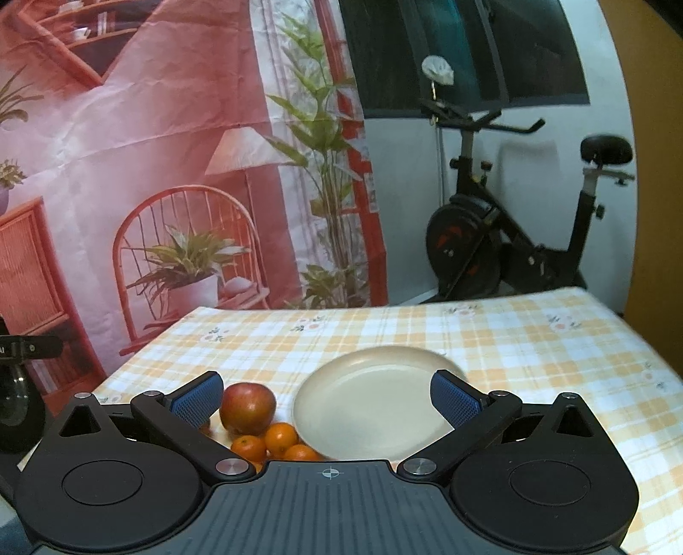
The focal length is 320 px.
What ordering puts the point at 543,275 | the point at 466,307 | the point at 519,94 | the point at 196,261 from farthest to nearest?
1. the point at 519,94
2. the point at 543,275
3. the point at 196,261
4. the point at 466,307

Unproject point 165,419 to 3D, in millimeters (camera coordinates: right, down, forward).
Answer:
(-43, 32, 73)

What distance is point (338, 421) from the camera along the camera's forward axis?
33.1cm

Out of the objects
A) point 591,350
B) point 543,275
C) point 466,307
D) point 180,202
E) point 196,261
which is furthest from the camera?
point 543,275

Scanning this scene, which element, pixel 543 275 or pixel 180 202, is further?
pixel 543 275

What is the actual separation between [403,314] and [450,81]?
5.119ft

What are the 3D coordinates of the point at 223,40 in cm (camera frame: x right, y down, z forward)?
(-29.6, -73.1, 64.2)

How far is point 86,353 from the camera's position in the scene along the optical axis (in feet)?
2.014

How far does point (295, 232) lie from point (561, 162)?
1155 millimetres

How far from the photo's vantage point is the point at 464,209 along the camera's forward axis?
126.2 cm

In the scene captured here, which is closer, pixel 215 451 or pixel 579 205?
pixel 215 451

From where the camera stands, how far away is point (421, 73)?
1489 millimetres

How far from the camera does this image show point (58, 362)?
562 millimetres

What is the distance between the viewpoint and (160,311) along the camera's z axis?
736 mm

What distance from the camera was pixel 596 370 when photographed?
0.287 m

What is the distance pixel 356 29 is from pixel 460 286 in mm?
1571

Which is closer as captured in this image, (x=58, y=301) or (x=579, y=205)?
(x=58, y=301)

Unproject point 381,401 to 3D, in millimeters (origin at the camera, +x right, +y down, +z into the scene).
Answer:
(62, 118, 348)

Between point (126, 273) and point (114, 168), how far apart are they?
260mm

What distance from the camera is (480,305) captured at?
20.63 inches

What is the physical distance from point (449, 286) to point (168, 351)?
133.6cm

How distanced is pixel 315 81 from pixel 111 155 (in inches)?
26.22

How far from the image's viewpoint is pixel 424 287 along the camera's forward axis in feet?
5.718
